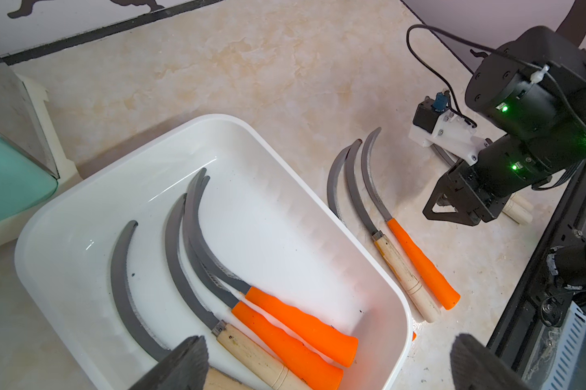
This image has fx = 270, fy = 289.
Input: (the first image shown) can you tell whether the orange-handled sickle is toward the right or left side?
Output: right
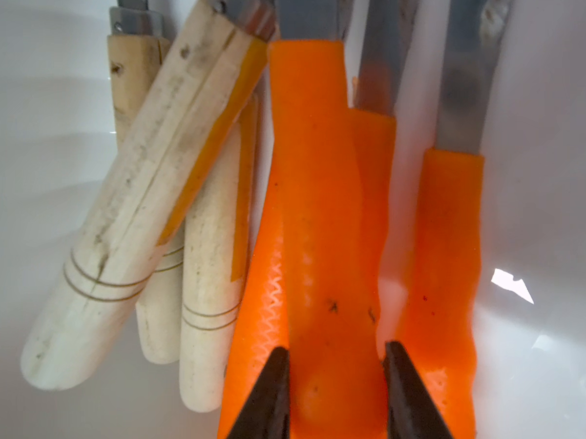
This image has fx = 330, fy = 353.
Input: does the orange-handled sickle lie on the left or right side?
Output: right
